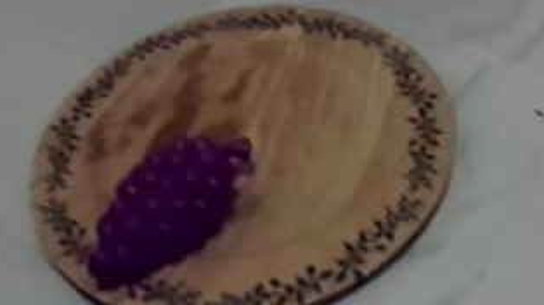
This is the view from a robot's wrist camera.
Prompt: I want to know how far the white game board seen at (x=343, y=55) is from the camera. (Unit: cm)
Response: no white game board in view

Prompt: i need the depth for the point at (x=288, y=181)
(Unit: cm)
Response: 44.7 centimetres

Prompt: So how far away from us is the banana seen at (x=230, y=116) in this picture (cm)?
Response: no banana in view

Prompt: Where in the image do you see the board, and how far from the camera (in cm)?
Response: (x=298, y=97), 50.3 centimetres

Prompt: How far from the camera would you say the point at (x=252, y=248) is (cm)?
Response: 41.1 centimetres

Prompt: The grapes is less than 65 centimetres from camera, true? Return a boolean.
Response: true

